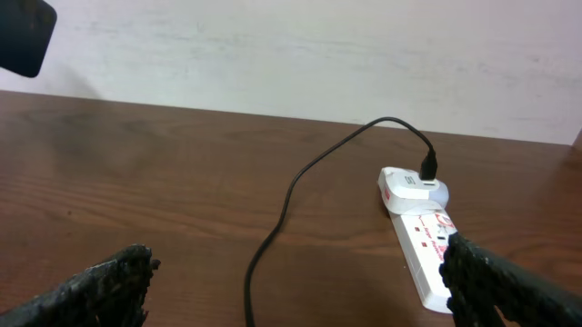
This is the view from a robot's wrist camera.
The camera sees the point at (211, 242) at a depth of 12.4 in.
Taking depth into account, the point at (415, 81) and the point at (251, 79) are 12.7 in apart.
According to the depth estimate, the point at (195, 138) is 20.2 in from the camera.
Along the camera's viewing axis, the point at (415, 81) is 22.6 in out.
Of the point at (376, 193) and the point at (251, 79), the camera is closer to the point at (376, 193).
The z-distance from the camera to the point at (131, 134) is 20.0 in.
